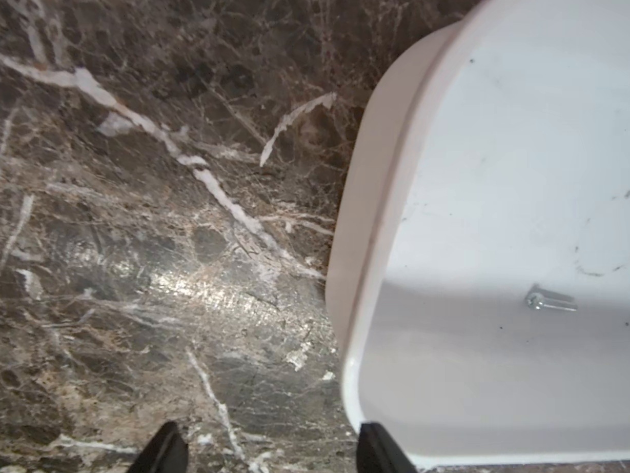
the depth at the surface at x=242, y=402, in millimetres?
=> That's 190 mm.
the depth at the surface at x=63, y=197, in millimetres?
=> That's 130 mm.
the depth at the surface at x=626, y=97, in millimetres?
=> That's 179 mm.
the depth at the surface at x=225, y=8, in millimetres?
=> That's 124 mm.
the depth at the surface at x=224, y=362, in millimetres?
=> That's 177 mm.
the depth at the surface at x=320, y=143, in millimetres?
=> That's 150 mm.
